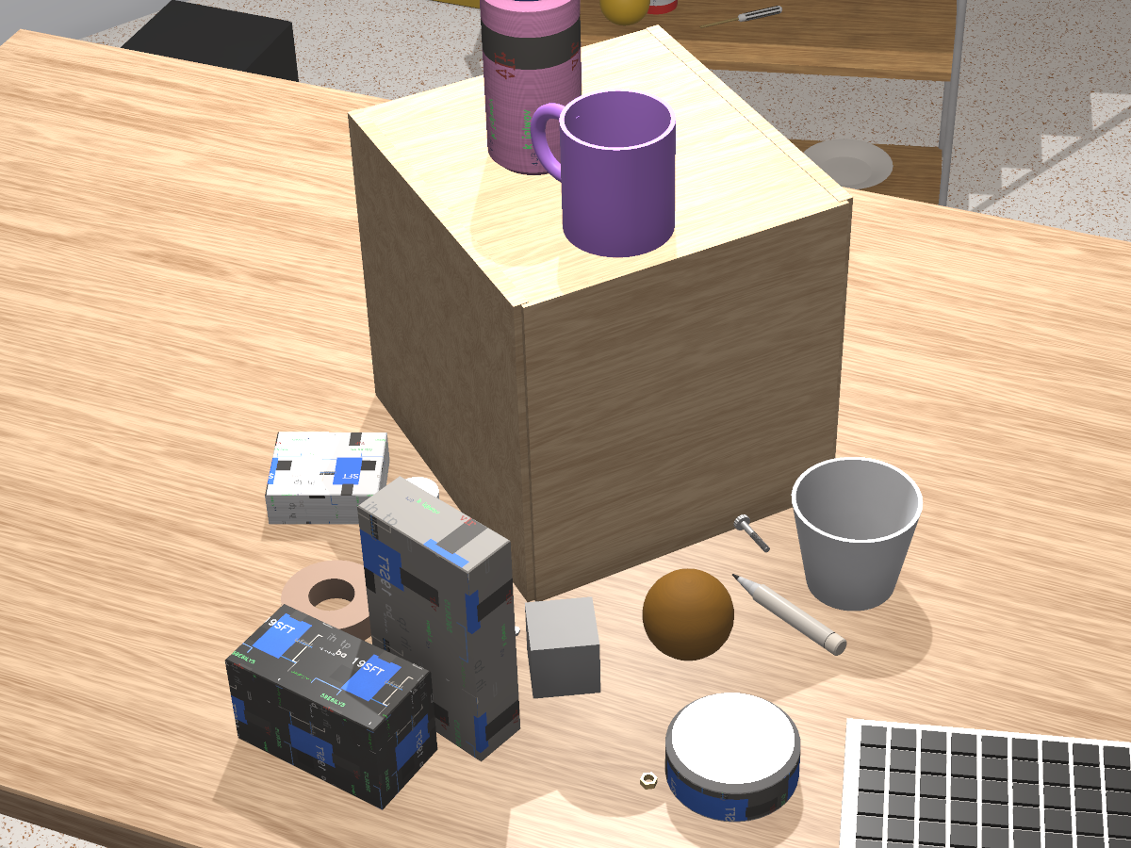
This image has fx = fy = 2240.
I'm wondering how far the box at (x=324, y=476) is from the cup at (x=855, y=514). Round it. approx 0.4 metres
Compute the depth of the bolt at (x=745, y=525) in camera coordinates. Round it. Roughly 1.6 metres from the viewpoint.
Compute the depth of the ball at (x=688, y=614) in camera coordinates. Round it. About 1.5 metres.
When you look at this picture and think about how far things are from the camera, which would you say is nearer, the box at (x=324, y=476) or the surface at (x=823, y=847)? It's the surface at (x=823, y=847).
Need to know the nearer one: the cup at (x=855, y=514) or the surface at (x=350, y=300). the cup at (x=855, y=514)
Can you estimate how far the surface at (x=631, y=129) is from the ball at (x=688, y=614)? Round it. approx 0.3 metres
Can you estimate how far the surface at (x=823, y=847) is from the bolt at (x=745, y=525)? Round it. That's roughly 0.3 metres.
